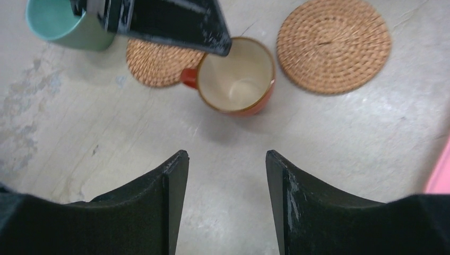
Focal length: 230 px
Tell me which is farther from the gripper's fingertips, the small cup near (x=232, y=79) or the pink tray near (x=438, y=184).
Answer: The pink tray.
If the small cup stays put, which way does the round brown woven coaster near (x=333, y=42) go to reach it, right or left?
Answer: Left.
Does 30 centimeters of forward motion overshoot the round brown woven coaster near (x=333, y=42), in terms of where the gripper's fingertips end up?
Answer: Yep.
If you start at the round brown woven coaster near (x=333, y=42) and move toward the pink tray near (x=438, y=184) in the picture, do you go down or up?
Answer: Down.
